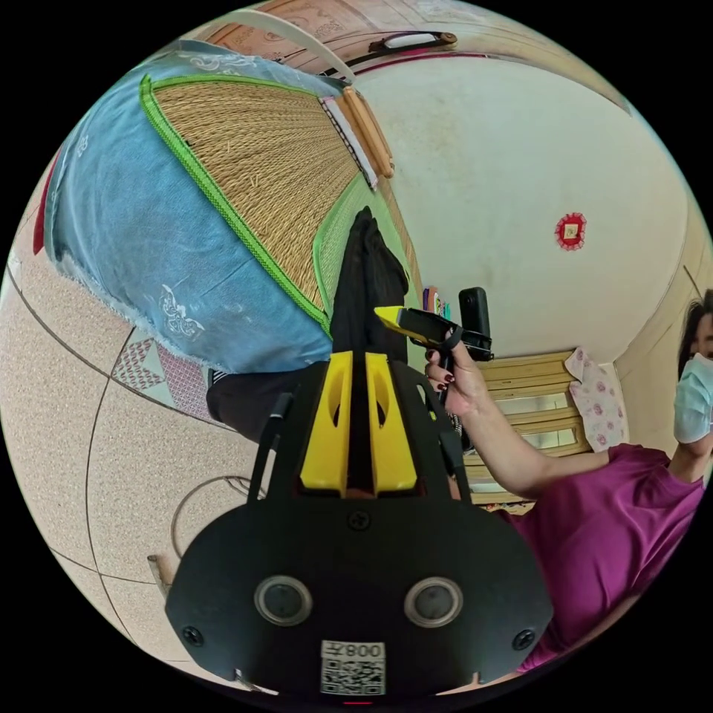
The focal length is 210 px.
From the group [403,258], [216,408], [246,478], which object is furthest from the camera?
[403,258]

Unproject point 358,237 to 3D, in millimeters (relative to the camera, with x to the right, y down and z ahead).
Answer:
(-5, -374, 557)

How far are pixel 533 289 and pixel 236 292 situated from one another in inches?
107.98

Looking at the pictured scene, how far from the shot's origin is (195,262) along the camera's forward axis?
0.743 ft

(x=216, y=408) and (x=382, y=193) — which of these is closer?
(x=216, y=408)

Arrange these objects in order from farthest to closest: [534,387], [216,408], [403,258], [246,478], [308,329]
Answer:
[534,387]
[403,258]
[246,478]
[216,408]
[308,329]

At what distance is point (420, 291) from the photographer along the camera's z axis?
6.295 ft

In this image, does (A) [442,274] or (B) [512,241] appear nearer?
(B) [512,241]

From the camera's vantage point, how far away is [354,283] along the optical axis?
0.48 m

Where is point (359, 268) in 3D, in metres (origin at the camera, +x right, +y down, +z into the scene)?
(-0.001, -0.254, 0.528)

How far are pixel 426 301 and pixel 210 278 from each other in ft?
6.93

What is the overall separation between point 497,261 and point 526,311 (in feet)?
3.03

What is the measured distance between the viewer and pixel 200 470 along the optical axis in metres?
0.80

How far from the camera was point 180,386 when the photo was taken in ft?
2.58

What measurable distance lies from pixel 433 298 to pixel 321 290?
1.95 m

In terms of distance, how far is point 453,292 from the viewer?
7.063ft

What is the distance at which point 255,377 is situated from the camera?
62.7 cm

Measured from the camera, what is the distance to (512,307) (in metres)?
2.12

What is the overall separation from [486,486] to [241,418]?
10.744 ft

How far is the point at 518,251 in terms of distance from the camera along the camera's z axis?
1.50 m

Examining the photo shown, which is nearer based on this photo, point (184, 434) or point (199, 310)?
point (199, 310)

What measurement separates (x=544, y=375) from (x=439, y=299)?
2278mm

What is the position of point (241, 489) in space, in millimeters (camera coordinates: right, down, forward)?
(-685, 725, 955)
